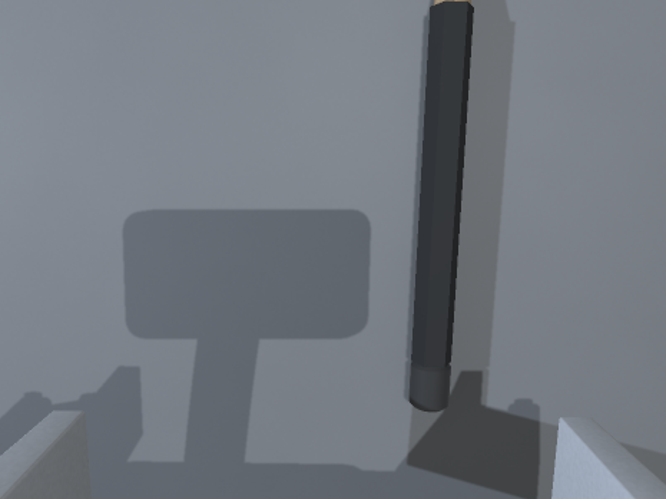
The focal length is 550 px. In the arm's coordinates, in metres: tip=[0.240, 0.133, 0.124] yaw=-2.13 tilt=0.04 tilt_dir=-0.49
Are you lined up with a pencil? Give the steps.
Pencil: pixel (440, 201)
Spot straight below the gripper: (322, 368)
Offset right in the image ≈ 0.027 m
Offset up in the image ≈ 0.044 m
Image right, in the arm's axes = (cos(yaw), sin(yaw)) = (cos(-2.13), sin(-2.13)) = (-0.531, -0.848)
Image up, in the arm's axes = (-sin(yaw), cos(yaw)) = (0.848, -0.531)
Move = offset right · image right + offset up · image up = 0.027 · (-0.531, -0.848) + 0.044 · (0.848, -0.531) = (0.023, -0.046) m
New position = tip + move = (0.240, 0.133) + (0.023, -0.046) = (0.263, 0.087) m
Distance to move = √(0.023² + (-0.046)²) = 0.051 m
Lined up (within 0.02 m)? 0.051 ≥ 0.02, so no
